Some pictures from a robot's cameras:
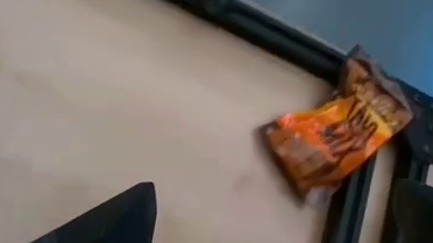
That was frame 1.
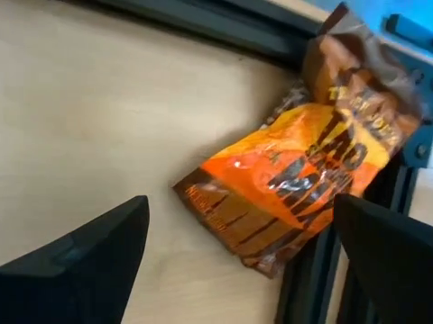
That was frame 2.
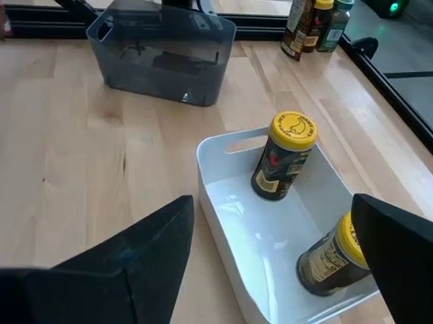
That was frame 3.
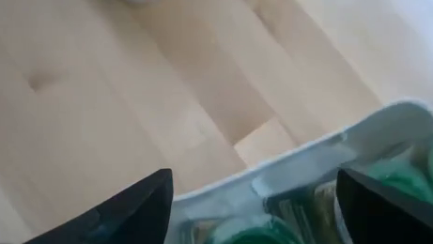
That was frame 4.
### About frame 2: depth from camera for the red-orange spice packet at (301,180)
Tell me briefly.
Roughly 13.9 centimetres.

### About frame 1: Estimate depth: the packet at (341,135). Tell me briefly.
About 28.9 centimetres from the camera.

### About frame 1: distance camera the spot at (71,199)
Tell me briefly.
25.1 centimetres or so.

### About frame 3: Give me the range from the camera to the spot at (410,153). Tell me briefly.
It's about 45.5 centimetres away.

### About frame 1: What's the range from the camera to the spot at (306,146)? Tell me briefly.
Roughly 28.5 centimetres.

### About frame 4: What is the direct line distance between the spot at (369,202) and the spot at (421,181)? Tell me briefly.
Around 6.7 centimetres, point to point.

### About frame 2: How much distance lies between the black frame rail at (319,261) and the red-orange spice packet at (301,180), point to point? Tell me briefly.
Roughly 6.5 centimetres.

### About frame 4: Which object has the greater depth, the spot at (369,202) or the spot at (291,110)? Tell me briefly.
The spot at (291,110) is further.

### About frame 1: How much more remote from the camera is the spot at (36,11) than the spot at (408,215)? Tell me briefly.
By about 17.4 centimetres.

